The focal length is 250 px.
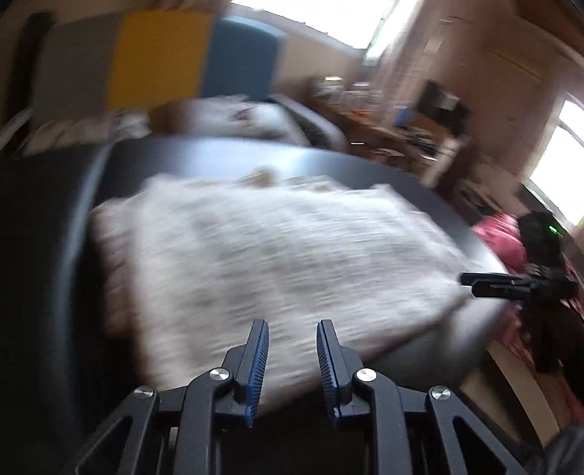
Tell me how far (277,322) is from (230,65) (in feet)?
3.684

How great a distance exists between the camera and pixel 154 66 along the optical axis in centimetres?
71.8

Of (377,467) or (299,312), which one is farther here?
(299,312)

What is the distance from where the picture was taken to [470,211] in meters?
2.203

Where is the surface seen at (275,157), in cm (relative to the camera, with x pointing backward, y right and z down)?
(-45.7, -3.2, -15.1)

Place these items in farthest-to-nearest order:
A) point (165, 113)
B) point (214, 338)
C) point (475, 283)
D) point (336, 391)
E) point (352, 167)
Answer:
point (165, 113) → point (352, 167) → point (475, 283) → point (214, 338) → point (336, 391)

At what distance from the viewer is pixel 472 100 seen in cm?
201.7

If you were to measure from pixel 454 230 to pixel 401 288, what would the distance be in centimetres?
42.2

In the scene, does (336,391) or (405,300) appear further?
(405,300)

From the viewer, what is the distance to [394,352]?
21.0 cm

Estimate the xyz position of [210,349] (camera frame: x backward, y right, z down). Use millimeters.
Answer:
(-132, -49, 65)

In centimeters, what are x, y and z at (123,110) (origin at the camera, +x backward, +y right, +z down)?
(-65.3, -58.0, -45.7)

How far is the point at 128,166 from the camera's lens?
0.300 m

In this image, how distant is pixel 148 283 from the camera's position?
149 millimetres

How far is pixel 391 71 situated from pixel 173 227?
6.233 ft

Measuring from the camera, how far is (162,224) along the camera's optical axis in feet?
0.646

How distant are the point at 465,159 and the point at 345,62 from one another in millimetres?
1814

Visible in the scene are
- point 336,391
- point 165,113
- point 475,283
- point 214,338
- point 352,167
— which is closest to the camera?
point 336,391

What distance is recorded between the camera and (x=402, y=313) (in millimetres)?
201

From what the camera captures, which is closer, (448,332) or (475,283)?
(475,283)

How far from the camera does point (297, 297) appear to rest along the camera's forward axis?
18.3cm

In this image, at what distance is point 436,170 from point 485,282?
7.776ft

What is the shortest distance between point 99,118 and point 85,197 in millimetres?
620
